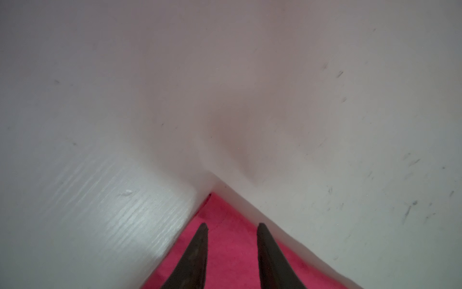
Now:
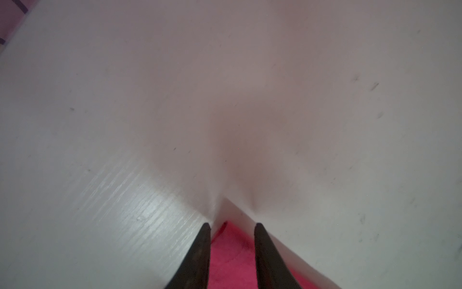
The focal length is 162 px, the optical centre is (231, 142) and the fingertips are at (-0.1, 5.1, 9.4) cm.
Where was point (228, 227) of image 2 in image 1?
[213, 197]
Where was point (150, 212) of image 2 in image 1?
[138, 185]
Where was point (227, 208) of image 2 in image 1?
[212, 181]
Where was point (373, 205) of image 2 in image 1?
[338, 178]
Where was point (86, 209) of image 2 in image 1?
[71, 183]
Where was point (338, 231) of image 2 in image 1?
[309, 201]
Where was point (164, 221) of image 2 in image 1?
[151, 194]
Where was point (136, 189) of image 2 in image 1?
[123, 163]
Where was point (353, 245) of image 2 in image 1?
[322, 213]
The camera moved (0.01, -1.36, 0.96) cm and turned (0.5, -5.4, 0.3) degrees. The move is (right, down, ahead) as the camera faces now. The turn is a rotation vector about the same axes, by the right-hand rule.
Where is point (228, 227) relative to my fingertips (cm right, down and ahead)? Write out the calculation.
Match in image 1: (213, 197)
Lens distortion: small, but non-square pixels can throw off triangulation
Depth by eye ≈ 10.7 cm
Right of the camera ≈ -0.2 cm
Down from the camera ≈ 5.2 cm
Offset = (right, down, depth) - fingertips = (-0.2, 5.2, 10.7) - (-0.1, 5.1, 9.4) = (-0.1, 0.1, 1.3) cm
Between the fingers? maybe
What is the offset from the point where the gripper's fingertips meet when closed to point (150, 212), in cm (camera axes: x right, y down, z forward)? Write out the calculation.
Match in image 1: (138, 185)
Lens distortion: small
Without the rotation = (138, 185) rotated by (-0.5, 5.4, -0.3) degrees = (157, 185)
Parallax in y = 185 - 212 = -27 px
Pixels from centre = 185 - 142 = 43 px
Depth = (focal length · move down - pixels from centre · move ahead) / parallax = (162 · (-1.36) - 43 · 0.96) / (-27) = (-220.32 - 41.28) / (-27) = -261.6 / (-27) = 9.7 cm
Right of the camera ≈ -4.8 cm
Down from the camera ≈ 3.9 cm
Offset = (right, down, depth) - fingertips = (-4.8, 3.9, 9.7) - (-0.1, 5.1, 9.4) = (-4.7, -1.2, 0.3) cm
Between the fingers? maybe
